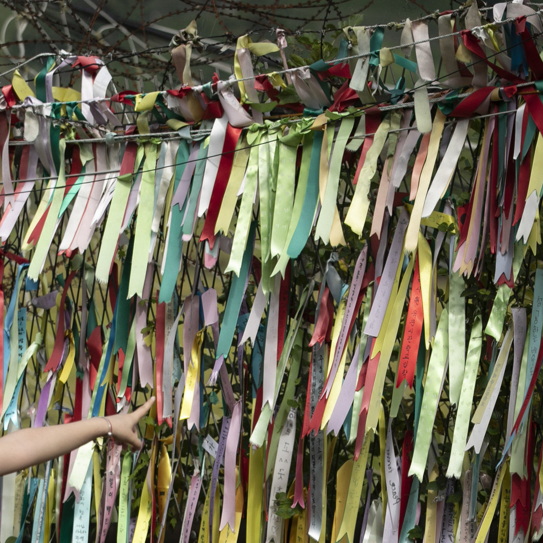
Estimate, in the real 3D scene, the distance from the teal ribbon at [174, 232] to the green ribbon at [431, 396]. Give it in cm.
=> 81.4
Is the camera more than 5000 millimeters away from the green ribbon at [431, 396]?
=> no
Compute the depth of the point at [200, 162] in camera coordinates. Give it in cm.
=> 267.4
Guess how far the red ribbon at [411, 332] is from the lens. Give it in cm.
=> 247.3
